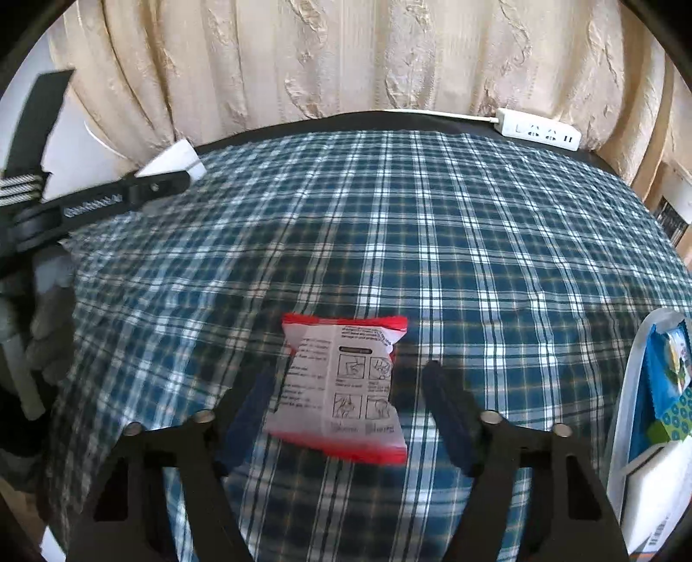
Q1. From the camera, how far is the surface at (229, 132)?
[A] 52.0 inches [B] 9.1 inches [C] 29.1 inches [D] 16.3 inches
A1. [D] 16.3 inches

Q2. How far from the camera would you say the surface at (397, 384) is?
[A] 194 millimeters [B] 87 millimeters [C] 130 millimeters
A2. [C] 130 millimeters

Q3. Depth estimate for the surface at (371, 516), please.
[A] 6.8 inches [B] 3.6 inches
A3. [B] 3.6 inches

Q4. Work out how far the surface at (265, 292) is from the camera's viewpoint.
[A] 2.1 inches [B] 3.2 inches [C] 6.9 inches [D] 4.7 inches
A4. [C] 6.9 inches

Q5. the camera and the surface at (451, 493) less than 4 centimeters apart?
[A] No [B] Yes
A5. [A] No

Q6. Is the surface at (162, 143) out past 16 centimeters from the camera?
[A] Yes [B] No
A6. [A] Yes

